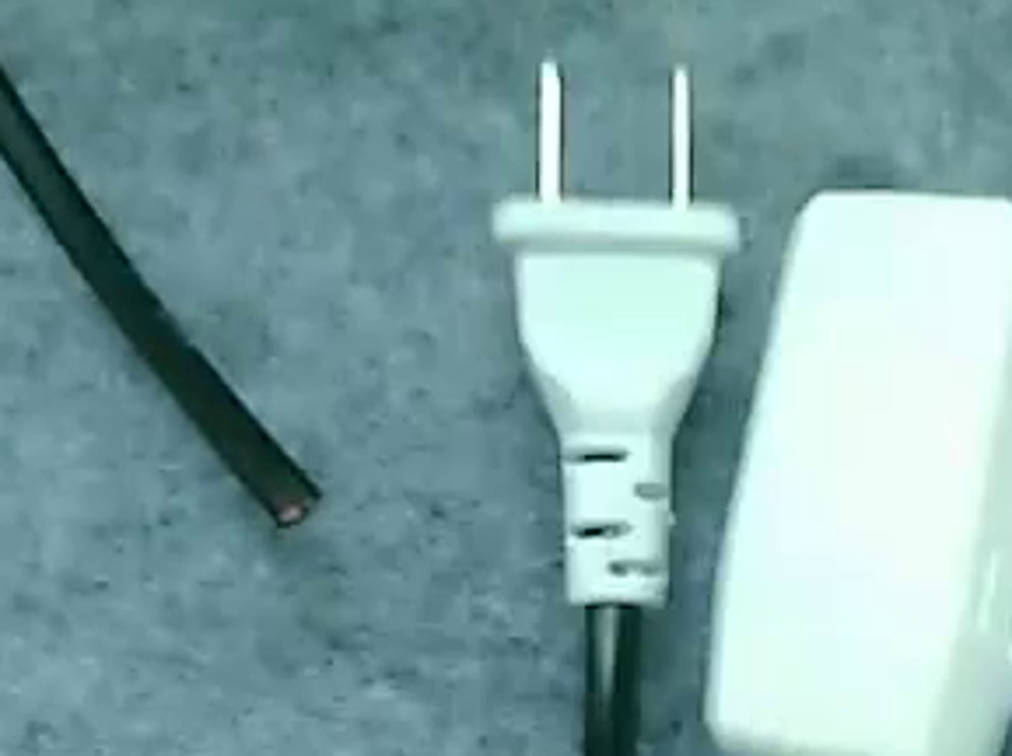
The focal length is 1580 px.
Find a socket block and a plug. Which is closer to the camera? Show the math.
Socket block: at (898, 491), depth ≈ 12.9 cm
Plug: at (618, 355), depth ≈ 15.2 cm
Comparison: 12.9 < 15.2
Closer to the camera: socket block
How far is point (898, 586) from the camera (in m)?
0.13
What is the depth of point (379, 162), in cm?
17.7
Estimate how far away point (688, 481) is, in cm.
16.1
